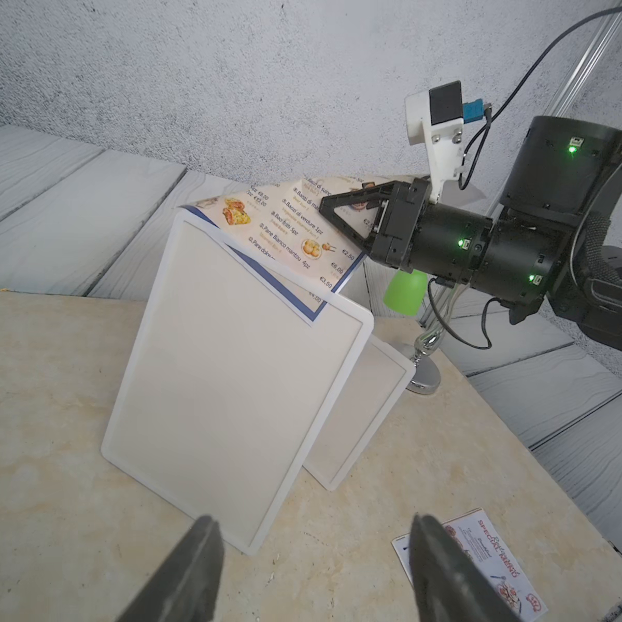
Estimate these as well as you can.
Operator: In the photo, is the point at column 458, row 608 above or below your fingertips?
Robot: Below.
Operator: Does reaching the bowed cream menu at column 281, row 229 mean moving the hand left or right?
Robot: Left.
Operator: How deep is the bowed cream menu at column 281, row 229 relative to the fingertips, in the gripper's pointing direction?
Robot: 10.6 inches.
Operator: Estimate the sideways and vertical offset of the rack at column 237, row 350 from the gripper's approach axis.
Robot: 2.7 inches to the left, 3.4 inches down.
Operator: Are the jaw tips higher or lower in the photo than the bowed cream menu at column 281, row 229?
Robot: Lower.
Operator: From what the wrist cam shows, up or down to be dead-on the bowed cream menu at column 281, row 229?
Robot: Up.
